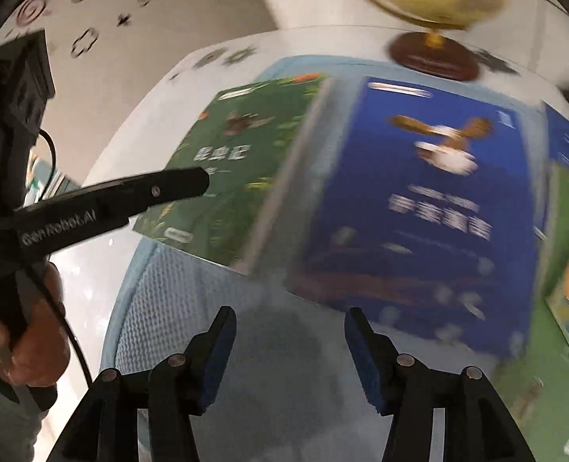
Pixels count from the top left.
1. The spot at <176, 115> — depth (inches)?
13.4
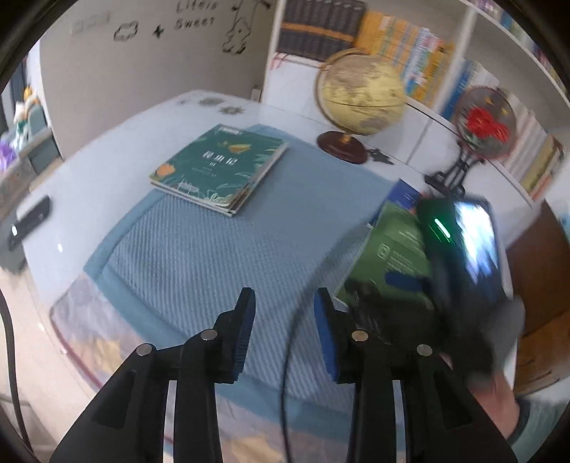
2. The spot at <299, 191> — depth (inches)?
14.4
